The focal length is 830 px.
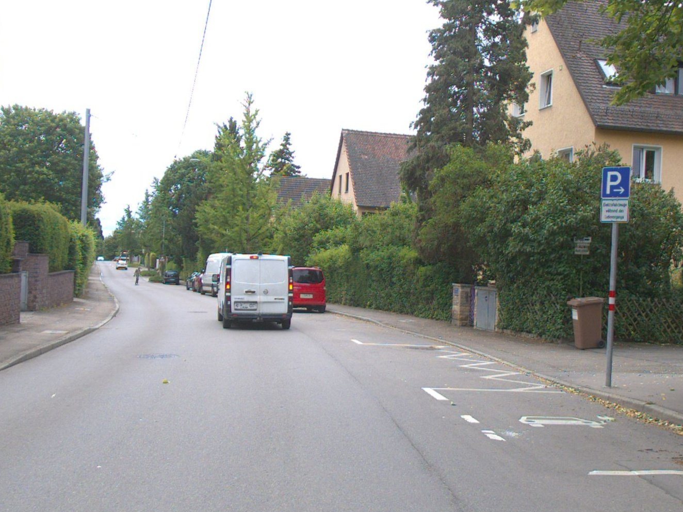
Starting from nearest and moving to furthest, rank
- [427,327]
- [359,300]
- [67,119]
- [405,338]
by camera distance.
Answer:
[405,338]
[427,327]
[359,300]
[67,119]

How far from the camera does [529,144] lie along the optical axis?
1034 inches

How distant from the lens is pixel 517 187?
20.3 metres

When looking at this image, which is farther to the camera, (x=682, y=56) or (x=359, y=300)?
(x=359, y=300)

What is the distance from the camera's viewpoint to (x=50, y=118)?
56857 mm

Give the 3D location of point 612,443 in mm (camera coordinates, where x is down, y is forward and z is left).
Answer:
(1733, 8050, -2626)

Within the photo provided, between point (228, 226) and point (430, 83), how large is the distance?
4524cm

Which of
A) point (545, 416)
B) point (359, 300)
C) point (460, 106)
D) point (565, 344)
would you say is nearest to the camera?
point (545, 416)

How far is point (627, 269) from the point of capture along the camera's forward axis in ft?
64.5

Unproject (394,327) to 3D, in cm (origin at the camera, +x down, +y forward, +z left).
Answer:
(204, 2481, -158)

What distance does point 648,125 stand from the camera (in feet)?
87.4

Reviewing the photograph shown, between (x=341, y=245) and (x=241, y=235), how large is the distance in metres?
26.1

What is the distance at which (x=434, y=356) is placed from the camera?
1649 centimetres

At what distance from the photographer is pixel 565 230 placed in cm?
1870

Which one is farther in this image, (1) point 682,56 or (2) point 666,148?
(2) point 666,148

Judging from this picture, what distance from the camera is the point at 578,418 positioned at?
9483 mm

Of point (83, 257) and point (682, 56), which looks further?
point (83, 257)

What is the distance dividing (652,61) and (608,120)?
1580 centimetres

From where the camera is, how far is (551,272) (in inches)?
775

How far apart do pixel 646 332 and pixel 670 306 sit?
34.9 inches

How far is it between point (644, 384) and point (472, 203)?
33.8ft

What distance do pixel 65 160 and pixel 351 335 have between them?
131 feet

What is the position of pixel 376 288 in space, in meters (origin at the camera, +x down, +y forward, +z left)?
(1.25, 33.18, -1.42)
